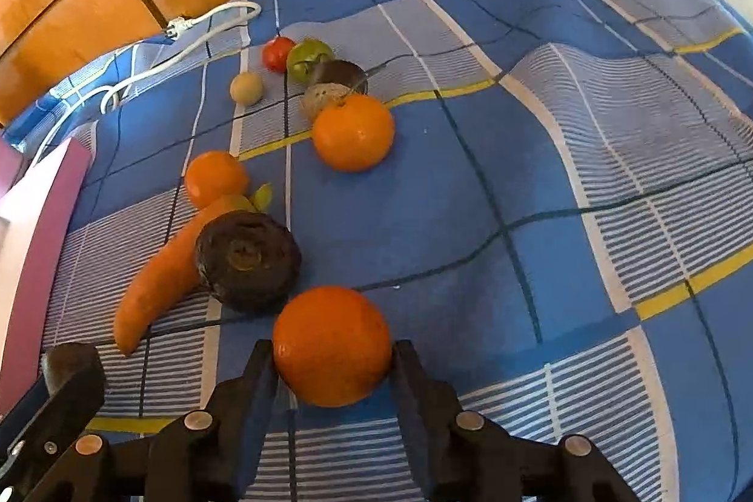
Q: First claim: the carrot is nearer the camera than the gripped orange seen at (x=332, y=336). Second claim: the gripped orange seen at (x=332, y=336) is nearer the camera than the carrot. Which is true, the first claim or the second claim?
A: the second claim
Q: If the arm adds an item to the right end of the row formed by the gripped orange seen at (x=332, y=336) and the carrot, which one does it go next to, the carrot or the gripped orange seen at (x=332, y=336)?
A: the gripped orange
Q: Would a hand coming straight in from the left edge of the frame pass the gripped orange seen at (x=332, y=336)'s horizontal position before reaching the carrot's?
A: no
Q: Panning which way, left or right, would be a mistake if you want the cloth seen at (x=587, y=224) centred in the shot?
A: left
